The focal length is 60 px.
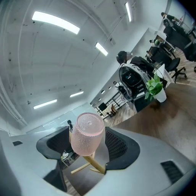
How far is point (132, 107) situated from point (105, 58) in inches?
149.89

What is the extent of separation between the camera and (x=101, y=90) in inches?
200.62

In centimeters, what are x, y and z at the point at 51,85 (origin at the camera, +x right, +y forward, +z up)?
(-255.6, 255.8, 71.8)

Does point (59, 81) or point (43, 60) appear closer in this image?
point (43, 60)

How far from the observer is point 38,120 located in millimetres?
2242

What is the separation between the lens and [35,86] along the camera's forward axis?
1.781 meters

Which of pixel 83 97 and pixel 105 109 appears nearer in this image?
pixel 105 109

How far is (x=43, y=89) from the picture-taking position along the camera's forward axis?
2.295 m

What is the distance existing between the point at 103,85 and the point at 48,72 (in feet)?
12.723

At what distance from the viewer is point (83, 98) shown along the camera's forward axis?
5.562 metres

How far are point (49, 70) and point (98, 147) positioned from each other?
3175mm

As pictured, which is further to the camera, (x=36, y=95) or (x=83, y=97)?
(x=83, y=97)

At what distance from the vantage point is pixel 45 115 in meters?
2.722

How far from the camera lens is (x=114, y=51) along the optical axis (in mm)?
3547

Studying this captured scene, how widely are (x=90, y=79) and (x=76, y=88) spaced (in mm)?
1482

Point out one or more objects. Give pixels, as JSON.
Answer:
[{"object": "cup", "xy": [86, 135]}]

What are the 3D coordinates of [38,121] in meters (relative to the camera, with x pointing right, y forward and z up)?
(-3.497, 2.221, -1.455)

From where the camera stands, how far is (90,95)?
5.553 metres
